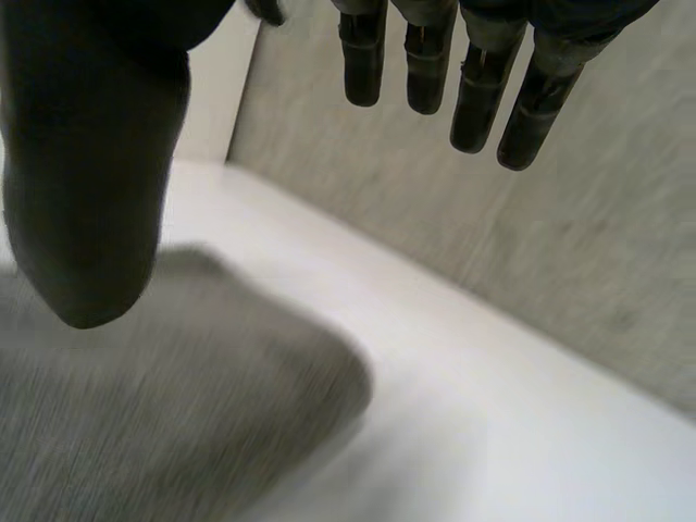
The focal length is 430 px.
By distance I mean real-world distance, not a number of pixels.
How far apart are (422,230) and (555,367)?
0.281 metres

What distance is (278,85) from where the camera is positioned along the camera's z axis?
32.83 inches

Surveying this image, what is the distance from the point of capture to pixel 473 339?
0.502 m

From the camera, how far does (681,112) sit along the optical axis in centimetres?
49.2

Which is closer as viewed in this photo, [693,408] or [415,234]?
[693,408]

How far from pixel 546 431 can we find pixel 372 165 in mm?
491

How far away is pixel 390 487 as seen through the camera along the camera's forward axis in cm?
25.7

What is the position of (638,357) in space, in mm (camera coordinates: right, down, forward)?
(373, 126, 536)

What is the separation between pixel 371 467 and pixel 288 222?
46.6 cm

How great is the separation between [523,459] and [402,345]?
146 mm

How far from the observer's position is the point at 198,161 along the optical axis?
0.861 metres

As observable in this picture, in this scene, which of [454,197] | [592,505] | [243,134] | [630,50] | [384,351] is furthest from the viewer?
[243,134]

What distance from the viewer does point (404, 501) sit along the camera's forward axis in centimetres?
25.0

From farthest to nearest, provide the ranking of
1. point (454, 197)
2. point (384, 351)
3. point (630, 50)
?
1. point (454, 197)
2. point (630, 50)
3. point (384, 351)

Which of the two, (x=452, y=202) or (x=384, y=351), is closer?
(x=384, y=351)

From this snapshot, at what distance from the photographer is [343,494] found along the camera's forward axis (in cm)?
24.1

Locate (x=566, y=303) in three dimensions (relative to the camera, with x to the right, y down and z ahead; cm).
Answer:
(30.2, 6.3, 58.0)

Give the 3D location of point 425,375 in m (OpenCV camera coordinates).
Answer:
(0.074, 0.108, 0.390)

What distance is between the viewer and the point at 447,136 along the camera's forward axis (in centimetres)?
65.3

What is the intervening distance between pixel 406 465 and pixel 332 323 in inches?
6.52

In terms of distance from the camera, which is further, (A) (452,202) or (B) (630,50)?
(A) (452,202)

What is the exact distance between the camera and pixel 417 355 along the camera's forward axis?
1.375ft

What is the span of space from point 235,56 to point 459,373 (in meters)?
0.728
